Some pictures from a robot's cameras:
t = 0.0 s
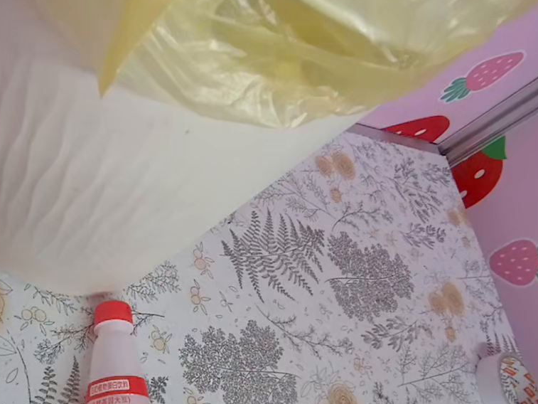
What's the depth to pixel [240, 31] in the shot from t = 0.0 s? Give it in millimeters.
approx. 166 mm
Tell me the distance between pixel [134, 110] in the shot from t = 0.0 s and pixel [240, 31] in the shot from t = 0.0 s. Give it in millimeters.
approx. 56 mm
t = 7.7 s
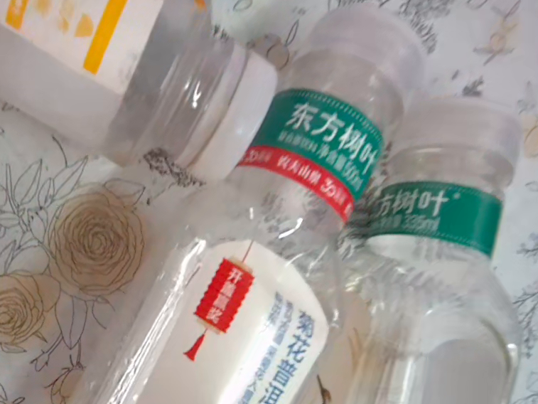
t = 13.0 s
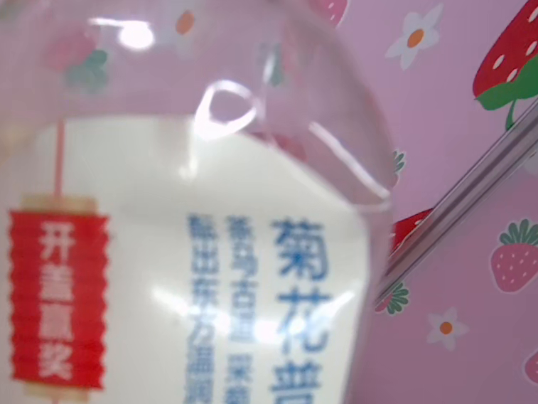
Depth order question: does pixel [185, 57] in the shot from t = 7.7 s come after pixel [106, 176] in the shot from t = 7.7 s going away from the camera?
no
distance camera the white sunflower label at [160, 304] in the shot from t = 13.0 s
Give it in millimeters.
approx. 46 mm
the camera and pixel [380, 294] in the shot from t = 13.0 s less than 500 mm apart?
no
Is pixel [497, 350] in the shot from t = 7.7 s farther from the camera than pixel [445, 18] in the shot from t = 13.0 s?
no
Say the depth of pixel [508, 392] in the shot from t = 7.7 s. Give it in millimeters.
approx. 179 mm
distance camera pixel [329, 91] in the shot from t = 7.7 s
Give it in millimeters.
approx. 167 mm
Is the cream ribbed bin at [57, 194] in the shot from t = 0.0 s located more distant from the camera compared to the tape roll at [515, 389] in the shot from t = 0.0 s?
no
